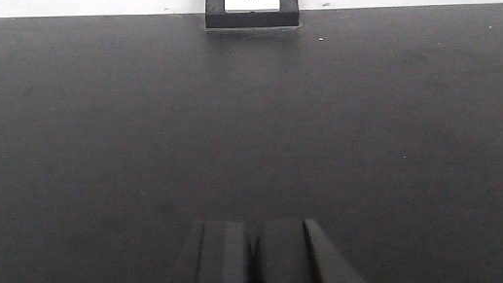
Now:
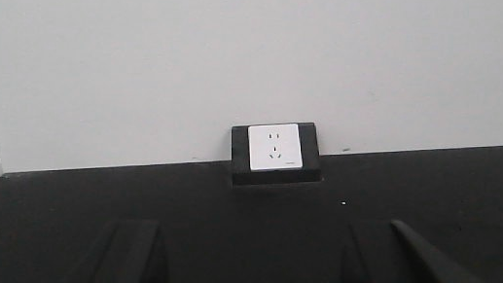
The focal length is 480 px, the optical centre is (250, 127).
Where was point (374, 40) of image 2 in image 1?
out of view
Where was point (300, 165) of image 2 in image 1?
[277, 7]
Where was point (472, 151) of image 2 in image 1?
[455, 7]
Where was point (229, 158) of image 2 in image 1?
[203, 6]
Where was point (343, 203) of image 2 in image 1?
[321, 39]
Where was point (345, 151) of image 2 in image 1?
[325, 6]
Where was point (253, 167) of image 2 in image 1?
[228, 8]
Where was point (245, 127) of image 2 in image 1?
out of view
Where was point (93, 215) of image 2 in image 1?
[57, 47]
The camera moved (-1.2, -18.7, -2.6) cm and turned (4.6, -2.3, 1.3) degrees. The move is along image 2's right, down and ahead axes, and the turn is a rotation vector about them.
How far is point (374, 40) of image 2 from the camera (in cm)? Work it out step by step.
In image 1: out of view, so can't triangulate
Estimated depth ≈ 77.4 cm
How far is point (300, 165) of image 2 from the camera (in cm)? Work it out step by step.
In image 1: (277, 7)
Lens distortion: small
Corrected for the turn = (277, 7) rotated by (-4.6, 2.3, -1.3) degrees = (294, 46)
Shift in y = 46 - 165 = -119 px
Pixels from centre = 46 - 127 = -81 px
Depth = (focal length * move down - pixels from centre * move ahead) / shift = (480 * (-18.7) - (-81) * (-2.6)) / (-119) = (-8976 - 210.6) / (-119) = -9186.6 / (-119) = 77.2 cm
